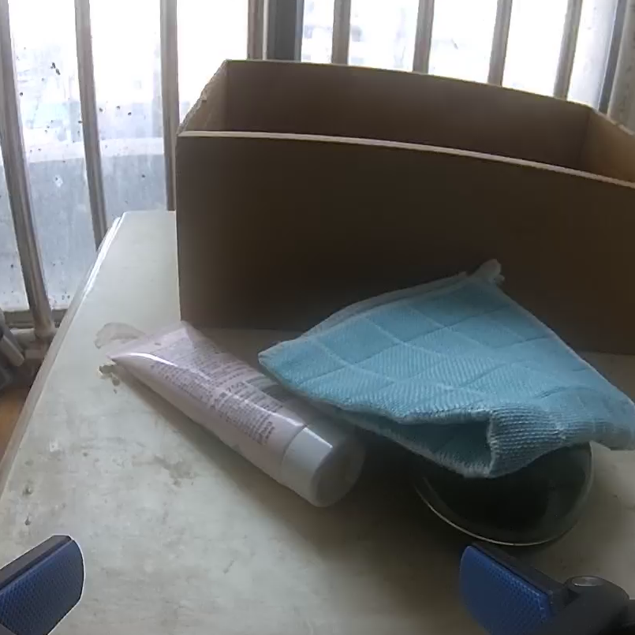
The open cardboard box at pixel (x=460, y=234) would linger in the frame longest under a pan in which direction, right or left?
A: left
B: right
B
If you ran np.fliplr on the photo, which side would the dark round dish at pixel (x=515, y=502) appear on, right or left?
A: right
B: left
B
